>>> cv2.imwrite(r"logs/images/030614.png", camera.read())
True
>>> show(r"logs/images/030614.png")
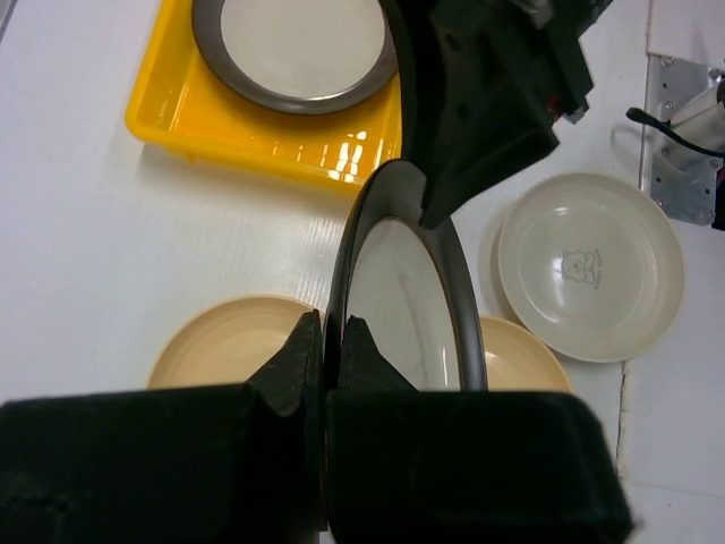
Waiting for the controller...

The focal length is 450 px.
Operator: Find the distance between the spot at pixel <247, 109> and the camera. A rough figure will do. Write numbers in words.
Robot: four hundred sixty millimetres
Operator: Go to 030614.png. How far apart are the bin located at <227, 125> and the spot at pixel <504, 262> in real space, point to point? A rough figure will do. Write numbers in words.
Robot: three hundred twenty-one millimetres
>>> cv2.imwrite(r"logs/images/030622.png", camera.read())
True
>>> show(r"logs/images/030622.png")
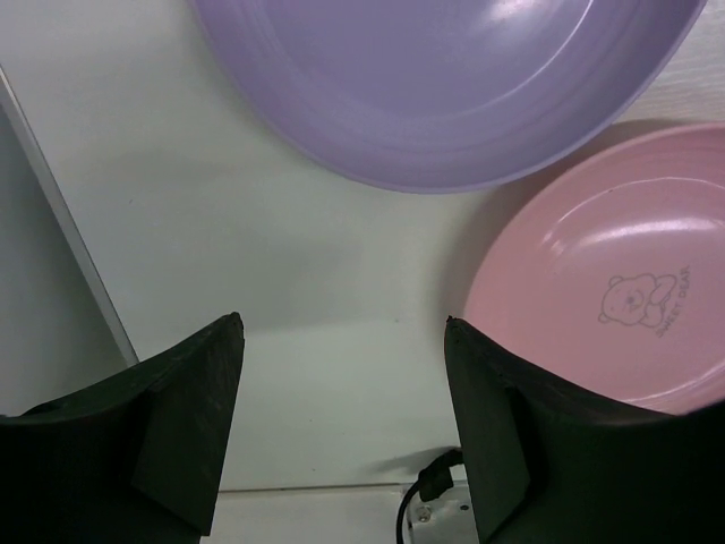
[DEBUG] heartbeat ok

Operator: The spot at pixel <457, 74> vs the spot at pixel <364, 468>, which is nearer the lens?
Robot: the spot at pixel <457, 74>
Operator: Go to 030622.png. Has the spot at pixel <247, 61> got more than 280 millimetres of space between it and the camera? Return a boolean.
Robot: false
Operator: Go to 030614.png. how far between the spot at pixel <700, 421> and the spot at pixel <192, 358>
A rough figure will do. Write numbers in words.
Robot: five hundred sixteen millimetres
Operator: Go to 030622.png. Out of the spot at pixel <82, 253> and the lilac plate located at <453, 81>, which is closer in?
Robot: the lilac plate located at <453, 81>
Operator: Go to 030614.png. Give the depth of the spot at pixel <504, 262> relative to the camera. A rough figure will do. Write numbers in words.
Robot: four hundred sixty-five millimetres
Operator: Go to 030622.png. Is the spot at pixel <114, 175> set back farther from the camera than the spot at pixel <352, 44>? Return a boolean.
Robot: true
